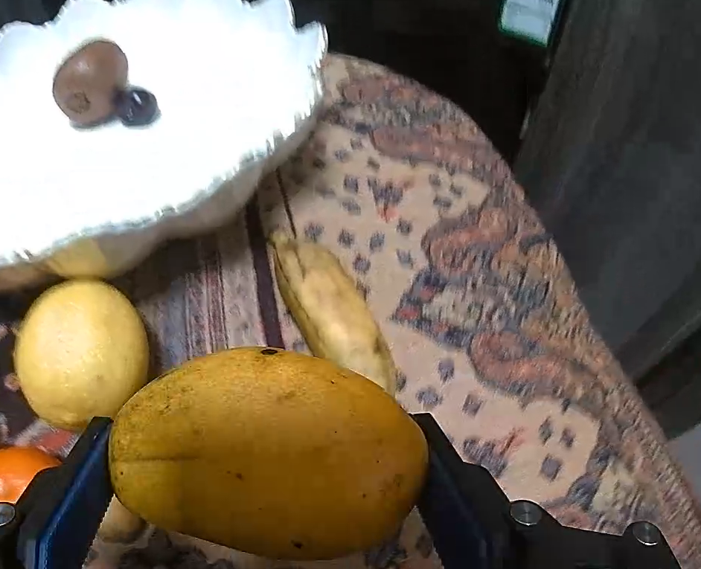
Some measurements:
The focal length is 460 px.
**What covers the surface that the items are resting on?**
They are resting on a patterned cloth with a paisley-like design.

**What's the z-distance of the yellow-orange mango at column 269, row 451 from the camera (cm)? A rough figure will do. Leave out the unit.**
9

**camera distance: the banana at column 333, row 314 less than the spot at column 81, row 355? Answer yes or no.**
no

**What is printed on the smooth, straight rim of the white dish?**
The white dish's rim isn't smooth and straight; it has a scalloped, wavy edge, and no print is visible on it.

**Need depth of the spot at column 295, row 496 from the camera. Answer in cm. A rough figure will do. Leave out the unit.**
8

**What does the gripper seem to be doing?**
Picking up or moving a fruit

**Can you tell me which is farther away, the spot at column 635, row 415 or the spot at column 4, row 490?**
spot at column 635, row 415

